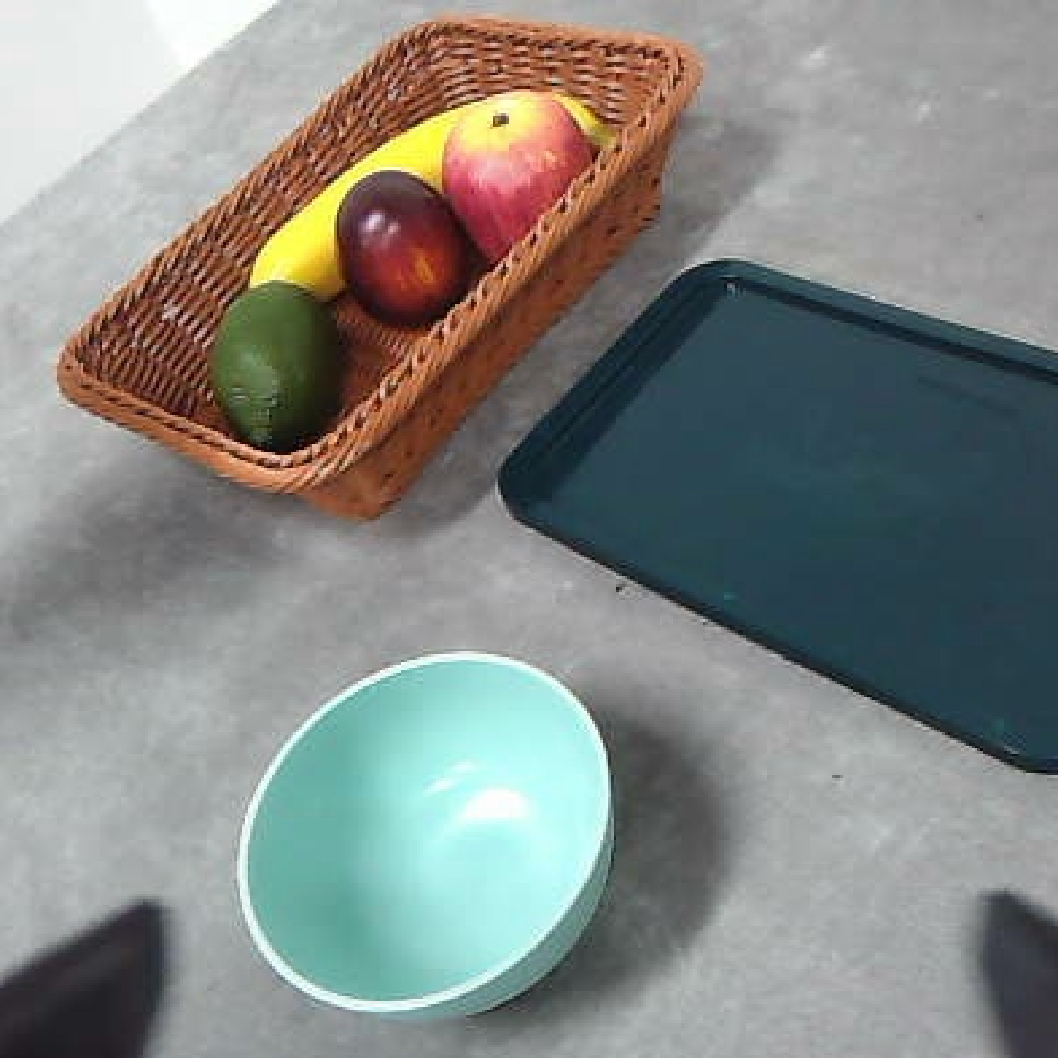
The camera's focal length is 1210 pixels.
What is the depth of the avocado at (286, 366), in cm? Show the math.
True size ≈ 5.8 cm
Edges: (208, 366), (340, 366)
Size in pixels = 340 - 208 = 132 px
Depth = focal length · true size / size in pixels = 1210 · 5.8 / 132 = 53.2 cm
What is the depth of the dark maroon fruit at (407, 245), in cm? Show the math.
True size ≈ 5.8 cm
Edges: (346, 281), (453, 219)
Size in pixels = √((453 - 346)² + (281 - 219)²) = 124 px
Depth = focal length · true size / size in pixels = 1210 · 5.8 / 124 = 56.6 cm
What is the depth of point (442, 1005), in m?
0.332
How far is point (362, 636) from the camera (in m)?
0.495
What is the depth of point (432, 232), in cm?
55.2
